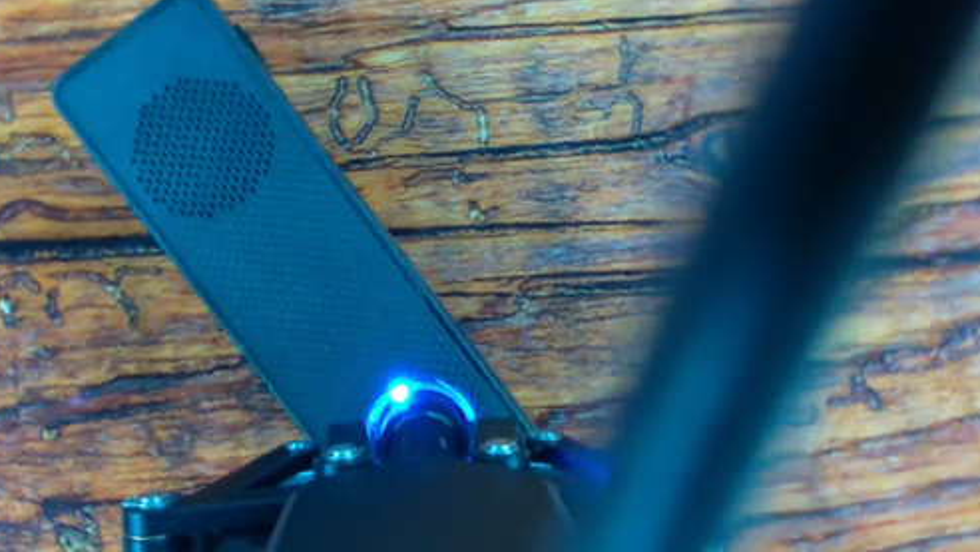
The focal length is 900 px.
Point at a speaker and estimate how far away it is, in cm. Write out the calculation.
Pixel: (206, 150)
Edge pixels: (121, 31), (386, 391)
Apparent size = √((386 − 121)² + (391 − 31)²) = 447 px
True size ≈ 14.0 cm
Distance from the camera = focal length × true size ÷ apparent size = 900 × 14.0 ÷ 447 = 28.2 cm
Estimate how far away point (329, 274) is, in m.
0.28
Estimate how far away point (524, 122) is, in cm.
33.5
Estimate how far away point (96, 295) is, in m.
0.35
